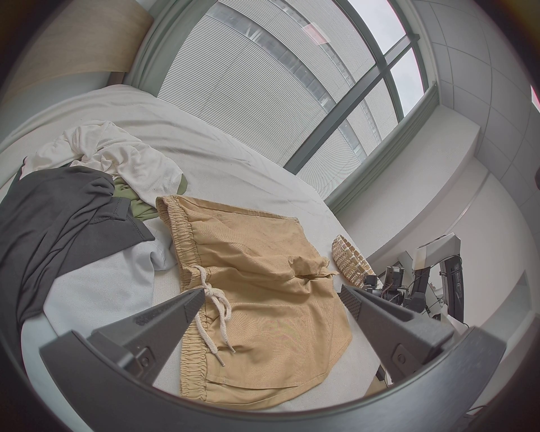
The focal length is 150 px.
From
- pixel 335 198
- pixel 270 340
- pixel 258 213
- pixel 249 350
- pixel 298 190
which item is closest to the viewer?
pixel 249 350

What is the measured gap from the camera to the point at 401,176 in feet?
4.967

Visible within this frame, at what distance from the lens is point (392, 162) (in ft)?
5.300

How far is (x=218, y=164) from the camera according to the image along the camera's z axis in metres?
0.495

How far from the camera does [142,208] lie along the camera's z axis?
0.659ft

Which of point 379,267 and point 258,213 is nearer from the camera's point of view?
point 258,213

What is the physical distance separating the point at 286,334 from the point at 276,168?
3.531 feet

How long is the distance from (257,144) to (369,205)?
168.4 centimetres

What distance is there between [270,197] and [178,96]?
1.027 metres

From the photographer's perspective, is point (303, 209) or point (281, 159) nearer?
point (303, 209)

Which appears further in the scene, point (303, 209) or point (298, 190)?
point (298, 190)

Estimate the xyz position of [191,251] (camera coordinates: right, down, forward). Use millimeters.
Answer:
(-112, 49, 190)

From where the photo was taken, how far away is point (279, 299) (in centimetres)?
26.7

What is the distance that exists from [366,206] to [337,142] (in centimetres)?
103.5

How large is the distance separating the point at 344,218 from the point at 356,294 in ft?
7.253

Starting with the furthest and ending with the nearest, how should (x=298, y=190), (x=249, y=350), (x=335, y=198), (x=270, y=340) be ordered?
(x=335, y=198) > (x=298, y=190) > (x=270, y=340) > (x=249, y=350)

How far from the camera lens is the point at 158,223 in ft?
0.701

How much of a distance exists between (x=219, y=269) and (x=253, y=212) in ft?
0.792

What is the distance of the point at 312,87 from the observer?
0.977 meters

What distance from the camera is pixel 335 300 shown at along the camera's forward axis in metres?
0.311

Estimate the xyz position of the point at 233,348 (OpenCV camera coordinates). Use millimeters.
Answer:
(-47, 173, 148)

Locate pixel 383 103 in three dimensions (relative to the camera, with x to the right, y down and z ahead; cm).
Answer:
(126.9, -126.6, 109.1)

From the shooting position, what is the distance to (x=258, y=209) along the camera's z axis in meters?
0.466
